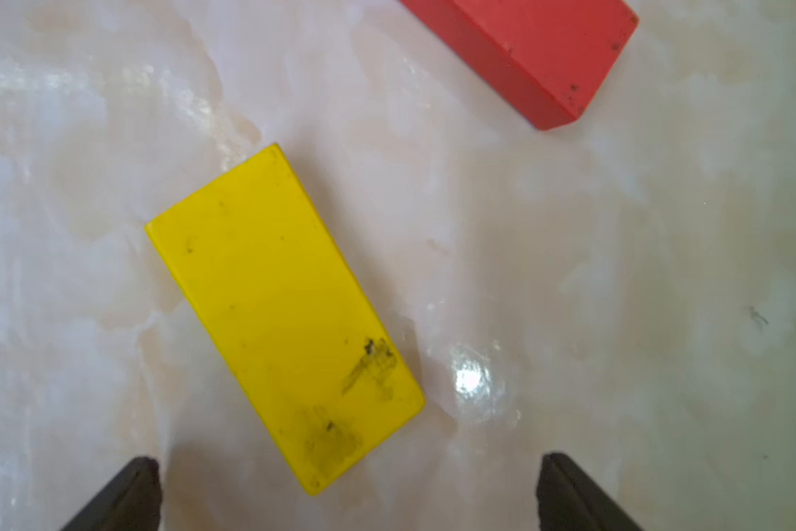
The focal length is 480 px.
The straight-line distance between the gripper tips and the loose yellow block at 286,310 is 4 centimeters.
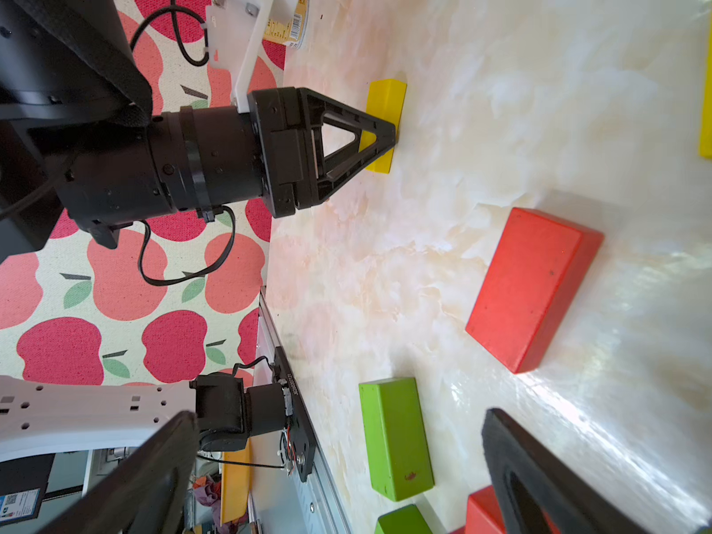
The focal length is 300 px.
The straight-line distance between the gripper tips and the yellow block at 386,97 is 20 centimeters.
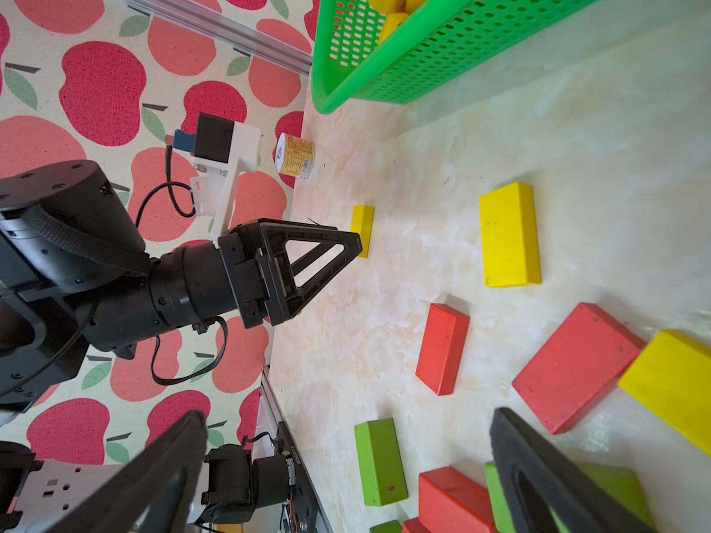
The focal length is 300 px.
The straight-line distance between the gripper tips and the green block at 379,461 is 21 centimeters.
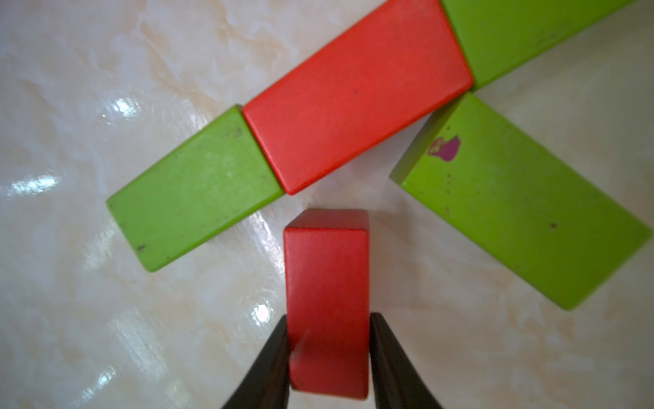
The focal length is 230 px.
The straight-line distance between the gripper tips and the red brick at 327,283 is 3 centimeters.
